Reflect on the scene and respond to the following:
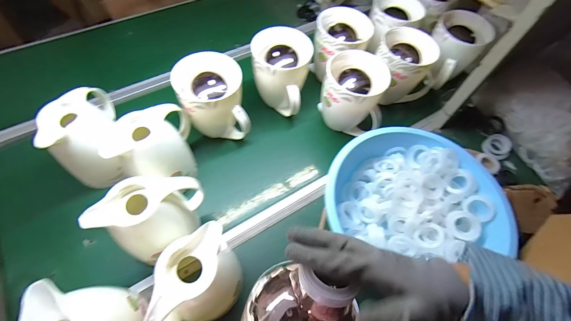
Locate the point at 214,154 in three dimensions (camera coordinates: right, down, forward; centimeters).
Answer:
(-19.3, -1.6, 76.2)

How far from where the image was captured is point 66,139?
0.548 metres

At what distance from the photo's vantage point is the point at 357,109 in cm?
69.1

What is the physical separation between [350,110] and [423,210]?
0.939 ft

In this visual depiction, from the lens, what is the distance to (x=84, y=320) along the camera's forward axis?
1.279ft

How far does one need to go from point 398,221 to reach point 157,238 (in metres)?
0.503

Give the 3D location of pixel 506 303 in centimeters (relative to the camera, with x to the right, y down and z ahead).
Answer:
(18.2, 11.8, 23.0)

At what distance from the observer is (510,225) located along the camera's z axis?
0.552 meters

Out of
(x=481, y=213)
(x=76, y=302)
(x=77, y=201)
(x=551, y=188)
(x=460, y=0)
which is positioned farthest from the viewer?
(x=460, y=0)

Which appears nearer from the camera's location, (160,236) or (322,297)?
(322,297)

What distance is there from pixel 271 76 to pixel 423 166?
16.72 inches

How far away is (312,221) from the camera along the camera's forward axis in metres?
0.700

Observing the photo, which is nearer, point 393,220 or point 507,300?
point 507,300

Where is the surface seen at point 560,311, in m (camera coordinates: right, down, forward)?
(0.222, 0.122, 0.226)

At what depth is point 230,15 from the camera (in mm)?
1040

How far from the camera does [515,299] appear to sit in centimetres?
23.1

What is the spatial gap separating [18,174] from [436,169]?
93.3cm

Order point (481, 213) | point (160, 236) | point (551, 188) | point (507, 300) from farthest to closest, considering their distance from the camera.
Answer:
point (551, 188) > point (481, 213) > point (160, 236) > point (507, 300)

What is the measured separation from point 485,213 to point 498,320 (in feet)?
1.411

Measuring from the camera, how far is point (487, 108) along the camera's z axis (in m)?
0.843

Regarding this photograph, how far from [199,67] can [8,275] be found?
607 mm

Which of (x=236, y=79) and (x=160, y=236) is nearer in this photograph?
(x=160, y=236)

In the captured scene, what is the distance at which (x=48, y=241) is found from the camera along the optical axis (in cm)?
60.9
